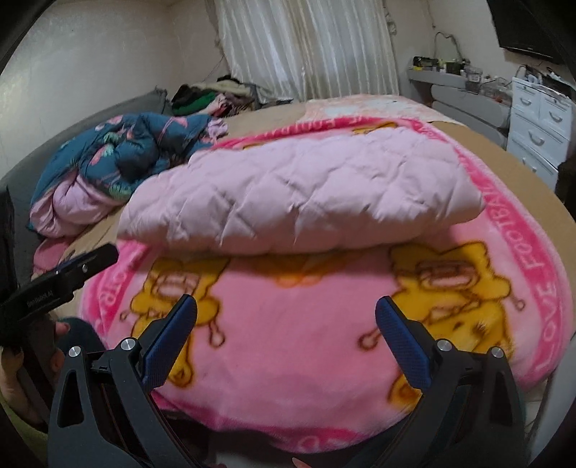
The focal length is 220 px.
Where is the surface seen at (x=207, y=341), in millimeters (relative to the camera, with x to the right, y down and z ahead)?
(-93, 123, 227)

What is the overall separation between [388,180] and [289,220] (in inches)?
4.89

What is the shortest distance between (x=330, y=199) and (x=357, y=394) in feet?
0.641

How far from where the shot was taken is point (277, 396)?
16.8cm

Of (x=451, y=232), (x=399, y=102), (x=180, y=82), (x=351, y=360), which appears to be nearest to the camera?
(x=351, y=360)

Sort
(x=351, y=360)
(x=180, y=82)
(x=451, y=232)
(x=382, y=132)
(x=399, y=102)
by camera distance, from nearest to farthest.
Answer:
(x=351, y=360)
(x=451, y=232)
(x=382, y=132)
(x=399, y=102)
(x=180, y=82)

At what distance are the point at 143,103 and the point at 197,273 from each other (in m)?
2.151

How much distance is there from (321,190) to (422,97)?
3.069m

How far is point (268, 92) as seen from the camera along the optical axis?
241.3 cm

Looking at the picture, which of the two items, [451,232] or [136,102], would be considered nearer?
[451,232]

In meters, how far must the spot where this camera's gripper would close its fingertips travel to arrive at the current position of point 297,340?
0.106

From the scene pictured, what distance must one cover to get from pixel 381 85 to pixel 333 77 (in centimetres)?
61.7

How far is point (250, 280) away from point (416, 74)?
2945mm

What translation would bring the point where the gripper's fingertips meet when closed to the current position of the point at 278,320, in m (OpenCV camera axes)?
(-0.010, 0.056, 0.101)

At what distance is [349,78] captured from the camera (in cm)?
214.8

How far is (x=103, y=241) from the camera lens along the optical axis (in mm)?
558

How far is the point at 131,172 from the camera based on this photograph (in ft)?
2.568

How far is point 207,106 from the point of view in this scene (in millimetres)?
1846

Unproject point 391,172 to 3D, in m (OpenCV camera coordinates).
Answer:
(0.126, -0.076, 0.236)

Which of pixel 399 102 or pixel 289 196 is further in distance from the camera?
pixel 399 102

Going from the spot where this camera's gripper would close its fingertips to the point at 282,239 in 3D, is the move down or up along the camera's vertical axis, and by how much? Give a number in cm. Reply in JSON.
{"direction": "up", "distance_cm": 3.3}

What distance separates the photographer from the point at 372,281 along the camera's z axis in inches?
9.30

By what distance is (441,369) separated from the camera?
0.164 ft

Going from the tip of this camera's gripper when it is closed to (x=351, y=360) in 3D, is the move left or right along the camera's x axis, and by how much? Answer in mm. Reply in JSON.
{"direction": "right", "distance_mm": 60}

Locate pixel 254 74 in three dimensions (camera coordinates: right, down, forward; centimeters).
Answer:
(-40.7, -205.2, 223.9)

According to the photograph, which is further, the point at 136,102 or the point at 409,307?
the point at 136,102

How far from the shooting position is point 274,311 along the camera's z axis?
23.9 cm
